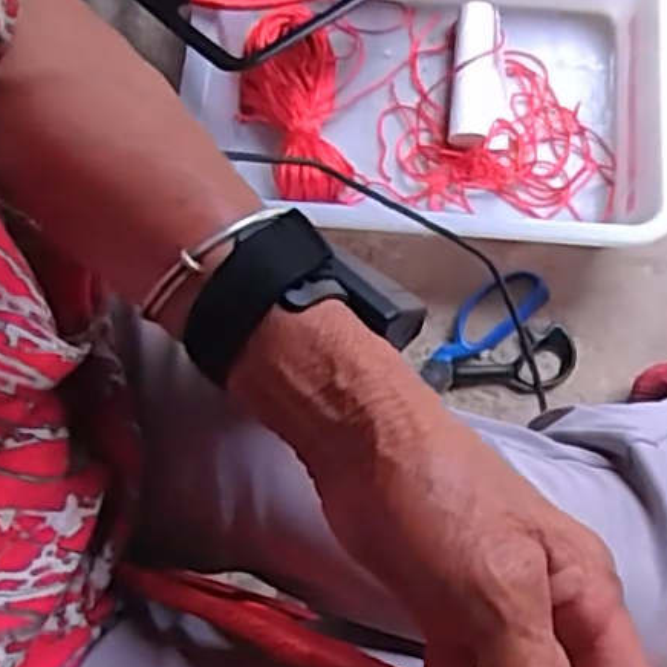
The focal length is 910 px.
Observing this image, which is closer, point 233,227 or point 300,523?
point 233,227

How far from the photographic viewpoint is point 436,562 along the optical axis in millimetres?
260

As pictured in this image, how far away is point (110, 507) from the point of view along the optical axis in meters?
0.387

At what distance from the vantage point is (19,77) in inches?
12.40

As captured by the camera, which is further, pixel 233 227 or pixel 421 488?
pixel 233 227

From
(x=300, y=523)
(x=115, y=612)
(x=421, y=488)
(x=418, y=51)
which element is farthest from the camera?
(x=418, y=51)

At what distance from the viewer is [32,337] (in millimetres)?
324

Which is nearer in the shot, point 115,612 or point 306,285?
point 306,285

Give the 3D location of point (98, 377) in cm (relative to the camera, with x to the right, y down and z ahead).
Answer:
(-9.8, 1.8, 38.2)

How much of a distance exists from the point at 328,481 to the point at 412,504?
0.041 metres

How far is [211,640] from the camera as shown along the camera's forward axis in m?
0.416

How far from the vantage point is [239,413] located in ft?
1.262

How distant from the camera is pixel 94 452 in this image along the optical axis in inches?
15.50

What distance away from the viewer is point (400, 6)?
88.4 centimetres

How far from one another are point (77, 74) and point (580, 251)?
1.880 feet

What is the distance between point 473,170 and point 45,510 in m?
0.569

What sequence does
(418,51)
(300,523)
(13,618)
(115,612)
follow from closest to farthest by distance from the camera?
(13,618), (300,523), (115,612), (418,51)

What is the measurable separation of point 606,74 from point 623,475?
558 millimetres

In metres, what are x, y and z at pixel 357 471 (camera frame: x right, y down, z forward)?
(0.007, 0.043, 0.283)

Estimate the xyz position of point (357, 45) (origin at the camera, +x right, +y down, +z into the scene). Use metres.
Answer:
(0.023, -0.282, 0.882)

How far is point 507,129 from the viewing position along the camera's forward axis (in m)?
0.837

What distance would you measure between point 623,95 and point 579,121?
49mm
